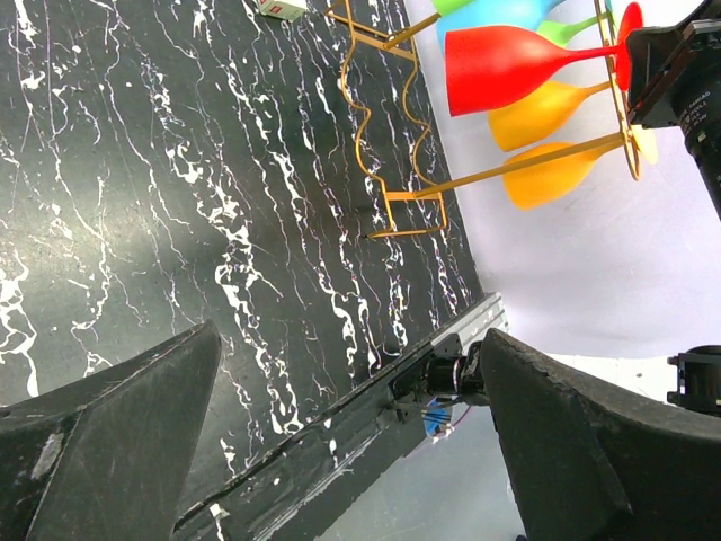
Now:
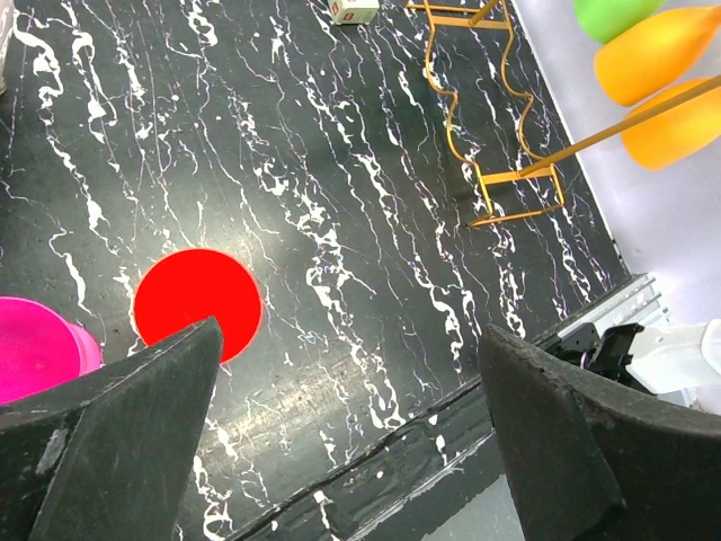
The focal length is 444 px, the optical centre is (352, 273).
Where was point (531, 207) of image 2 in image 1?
[417, 226]
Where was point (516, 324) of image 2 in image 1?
[400, 332]
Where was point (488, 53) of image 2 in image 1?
[392, 78]
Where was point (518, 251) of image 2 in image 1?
[406, 265]
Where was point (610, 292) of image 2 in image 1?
[470, 307]
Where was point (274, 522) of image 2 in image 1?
out of view
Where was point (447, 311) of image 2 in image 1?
[345, 317]
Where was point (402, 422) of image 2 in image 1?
[300, 426]
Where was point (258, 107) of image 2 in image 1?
[175, 82]
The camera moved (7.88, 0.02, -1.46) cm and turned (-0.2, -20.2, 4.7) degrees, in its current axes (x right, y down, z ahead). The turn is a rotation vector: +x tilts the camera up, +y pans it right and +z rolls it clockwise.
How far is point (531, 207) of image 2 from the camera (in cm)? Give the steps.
Same point in image 1: (417, 226)
Lens distortion: small
With the camera's turn undone = (417, 226) rotated by (0.2, 20.2, -4.7) degrees = (588, 206)
Parallax in x = 588 − 531 = 57 px
Pixels from centre = 588 − 352 = 236 px
Depth = (focal length × move right − pixels from centre × move ahead) ÷ parallax = (444 × 7.88 − 236 × (-1.46)) ÷ 57 = (3498.72 − (-344.56)) ÷ 57 = 3843.28 ÷ 57 = 67.4 cm
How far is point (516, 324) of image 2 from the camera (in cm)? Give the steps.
Same point in image 1: (400, 332)
Lens distortion: small
With the camera's turn undone = (400, 332) rotated by (0.2, 20.2, -4.7) degrees = (577, 325)
Parallax in x = 577 − 516 = 61 px
Pixels from centre = 577 − 352 = 225 px
Depth = (focal length × move right − pixels from centre × move ahead) ÷ parallax = (444 × 7.88 − 225 × (-1.46)) ÷ 61 = (3498.72 − (-328.5)) ÷ 61 = 3827.22 ÷ 61 = 62.7 cm
